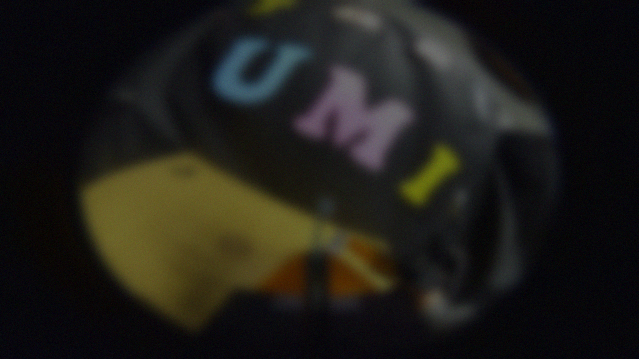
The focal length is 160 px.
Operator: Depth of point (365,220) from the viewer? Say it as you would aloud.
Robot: twenty-six inches
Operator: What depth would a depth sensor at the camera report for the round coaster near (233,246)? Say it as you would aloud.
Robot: thirteen inches
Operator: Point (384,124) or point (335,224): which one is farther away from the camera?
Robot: point (335,224)
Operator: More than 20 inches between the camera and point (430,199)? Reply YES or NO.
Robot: YES
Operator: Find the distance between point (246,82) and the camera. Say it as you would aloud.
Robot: fifteen inches
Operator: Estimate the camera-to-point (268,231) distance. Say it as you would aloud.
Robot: eighteen inches
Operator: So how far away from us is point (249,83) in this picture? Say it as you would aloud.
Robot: sixteen inches
